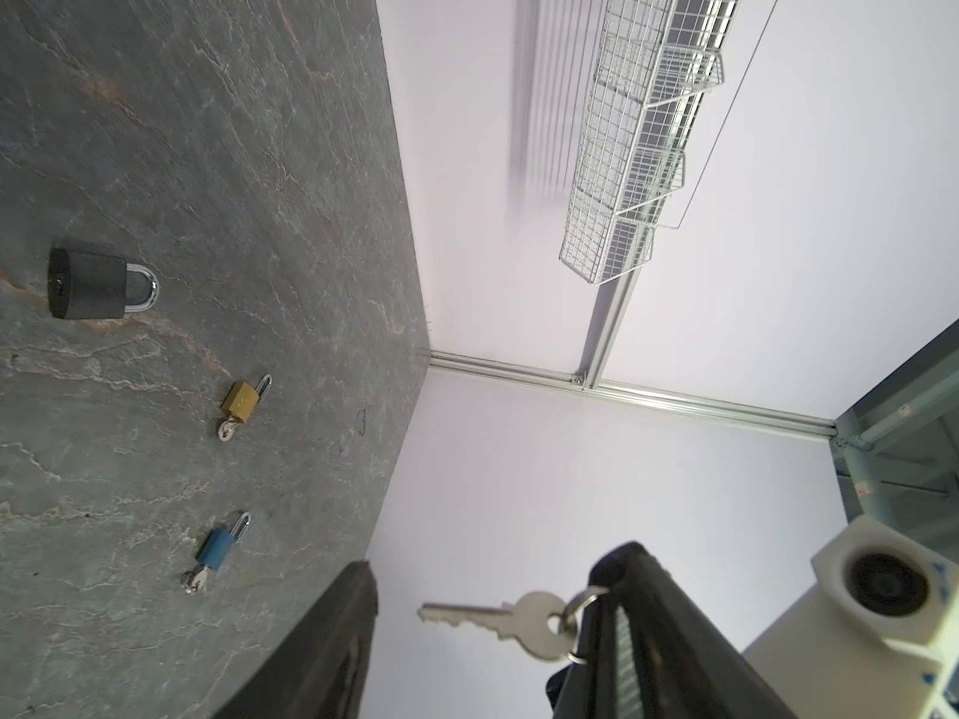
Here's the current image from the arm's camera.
Q: L/R offset to the black padlock seen at (87, 278) from the tips? Report lengths in mm. Reply in plain English.
A: Something like 201 mm left.
Q: How far is the blue padlock seen at (223, 537) from the end of the gripper fingers? Report lengths in mm. Reply in plain English.
A: It measures 337 mm.
Q: camera image wise should i go up or down to be aiming at the black padlock seen at (87, 278)
Reply in plain English.
A: Looks like up.
Q: Looking down the gripper's axis, how far ahead of the tips is the black padlock seen at (87, 278)? Report lengths in mm. Reply in plain English.
A: 138 mm or so.
